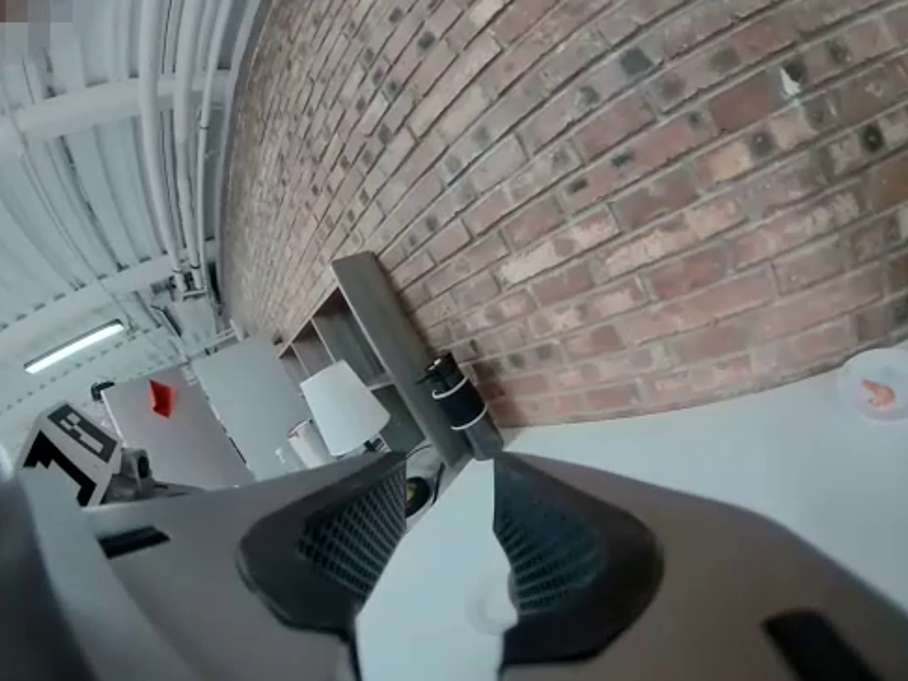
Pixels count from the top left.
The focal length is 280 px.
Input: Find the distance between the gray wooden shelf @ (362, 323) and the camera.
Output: Roughly 65.0 centimeters from the viewpoint.
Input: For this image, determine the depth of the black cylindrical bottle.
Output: Depth: 57.7 centimeters.
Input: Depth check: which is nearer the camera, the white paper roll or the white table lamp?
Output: The white table lamp is closer.
